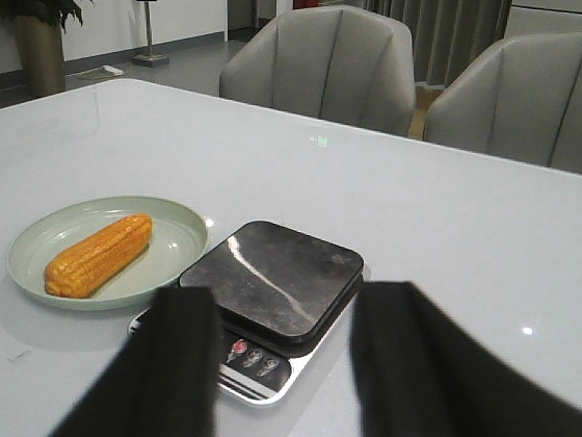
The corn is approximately 4.4 centimeters in width.
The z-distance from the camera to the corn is 47.9 centimeters.
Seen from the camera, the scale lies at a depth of 45.6 centimeters.
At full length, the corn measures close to 12.9 centimeters.
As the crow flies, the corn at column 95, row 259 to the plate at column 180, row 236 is 11.5 centimeters.
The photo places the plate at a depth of 57.5 centimeters.
